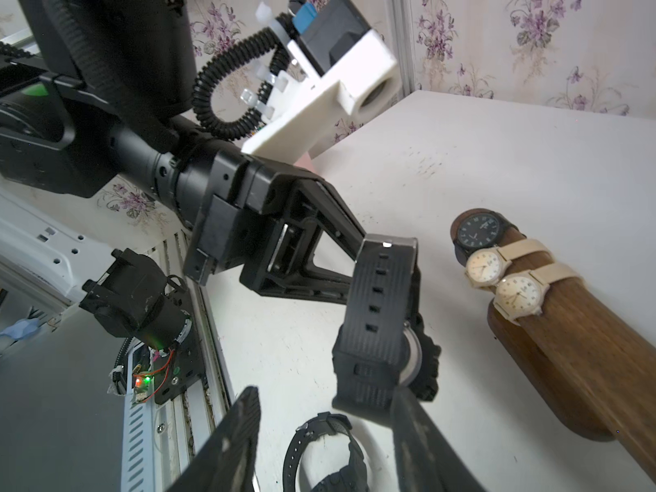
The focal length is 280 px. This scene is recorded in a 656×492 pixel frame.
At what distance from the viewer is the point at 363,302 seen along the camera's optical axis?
130 millimetres

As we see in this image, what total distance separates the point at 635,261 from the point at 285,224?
38.4cm

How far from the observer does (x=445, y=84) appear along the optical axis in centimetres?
71.7

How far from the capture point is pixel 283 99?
15.7 centimetres

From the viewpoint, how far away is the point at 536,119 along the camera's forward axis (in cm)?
52.2

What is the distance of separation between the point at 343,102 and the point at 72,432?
1.782ft

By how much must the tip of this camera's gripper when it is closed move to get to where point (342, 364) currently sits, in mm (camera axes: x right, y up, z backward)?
(8, 2, -25)

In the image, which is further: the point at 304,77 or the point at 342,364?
the point at 304,77

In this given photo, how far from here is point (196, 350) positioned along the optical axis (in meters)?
0.395

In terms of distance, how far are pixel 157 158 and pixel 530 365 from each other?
0.338 meters

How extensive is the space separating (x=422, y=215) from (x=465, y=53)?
0.438 meters

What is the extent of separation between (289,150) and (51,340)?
0.710m

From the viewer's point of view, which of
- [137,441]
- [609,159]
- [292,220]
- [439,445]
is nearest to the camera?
[439,445]

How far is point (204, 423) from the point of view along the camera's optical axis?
0.329 metres

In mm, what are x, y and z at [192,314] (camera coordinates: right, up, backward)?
(-224, -105, -448)

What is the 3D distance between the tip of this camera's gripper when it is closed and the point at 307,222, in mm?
87

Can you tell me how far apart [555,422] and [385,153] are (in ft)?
1.632

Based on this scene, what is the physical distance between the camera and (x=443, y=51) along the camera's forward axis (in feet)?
2.220

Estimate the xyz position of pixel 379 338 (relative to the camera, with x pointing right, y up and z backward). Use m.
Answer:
(0.022, -0.037, -0.119)

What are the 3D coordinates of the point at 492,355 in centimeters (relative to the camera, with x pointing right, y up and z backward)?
(16.7, -10.4, -28.6)

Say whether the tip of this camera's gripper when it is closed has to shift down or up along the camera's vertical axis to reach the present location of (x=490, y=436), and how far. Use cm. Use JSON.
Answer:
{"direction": "down", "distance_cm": 10.4}

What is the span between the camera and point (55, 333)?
558mm

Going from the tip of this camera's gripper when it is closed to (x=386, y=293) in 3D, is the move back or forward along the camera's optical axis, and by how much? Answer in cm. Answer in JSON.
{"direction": "forward", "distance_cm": 3.5}

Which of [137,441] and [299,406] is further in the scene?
[137,441]

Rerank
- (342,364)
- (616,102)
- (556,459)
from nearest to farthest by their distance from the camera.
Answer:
1. (342,364)
2. (556,459)
3. (616,102)

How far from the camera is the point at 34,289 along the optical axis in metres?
0.570

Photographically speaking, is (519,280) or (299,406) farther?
(299,406)
